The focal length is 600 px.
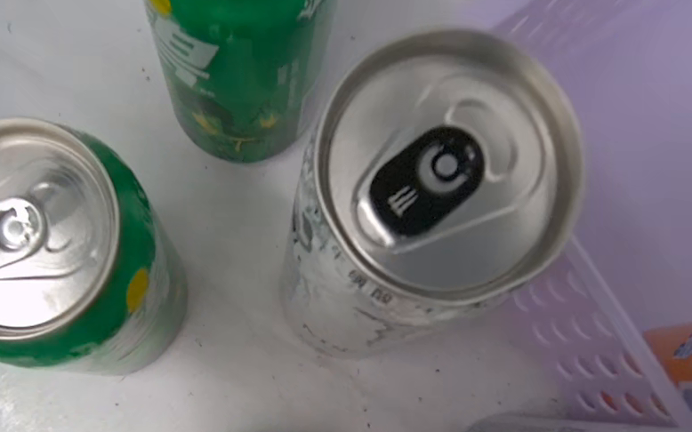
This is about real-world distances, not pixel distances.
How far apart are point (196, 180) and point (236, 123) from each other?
0.153ft

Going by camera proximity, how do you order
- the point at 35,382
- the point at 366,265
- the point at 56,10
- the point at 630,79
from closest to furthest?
the point at 366,265 → the point at 35,382 → the point at 56,10 → the point at 630,79

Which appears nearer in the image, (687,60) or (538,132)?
(538,132)

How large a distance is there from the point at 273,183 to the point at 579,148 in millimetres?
158

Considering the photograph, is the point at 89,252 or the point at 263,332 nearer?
the point at 89,252

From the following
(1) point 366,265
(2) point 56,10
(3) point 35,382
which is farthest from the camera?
(2) point 56,10

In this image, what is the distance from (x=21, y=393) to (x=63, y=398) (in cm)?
1.9

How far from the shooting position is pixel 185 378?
0.246m

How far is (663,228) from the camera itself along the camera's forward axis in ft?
0.951

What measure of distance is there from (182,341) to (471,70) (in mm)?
167

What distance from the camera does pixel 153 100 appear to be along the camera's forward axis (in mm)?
274

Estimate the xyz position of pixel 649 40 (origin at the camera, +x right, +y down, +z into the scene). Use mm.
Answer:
(132, -69, 314)

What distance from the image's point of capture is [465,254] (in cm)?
12.8

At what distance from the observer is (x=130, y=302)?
0.504 feet

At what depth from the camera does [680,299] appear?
11.13 inches

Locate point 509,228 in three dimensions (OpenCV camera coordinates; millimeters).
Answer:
(32, 3, 129)

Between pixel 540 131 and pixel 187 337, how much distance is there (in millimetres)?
170

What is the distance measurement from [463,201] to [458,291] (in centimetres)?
1.7

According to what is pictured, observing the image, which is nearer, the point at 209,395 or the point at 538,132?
the point at 538,132

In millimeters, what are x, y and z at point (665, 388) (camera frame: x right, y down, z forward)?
(94, 50, 191)

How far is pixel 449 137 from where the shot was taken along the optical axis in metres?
0.131

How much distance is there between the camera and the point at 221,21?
0.179 m

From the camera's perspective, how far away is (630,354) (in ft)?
0.634
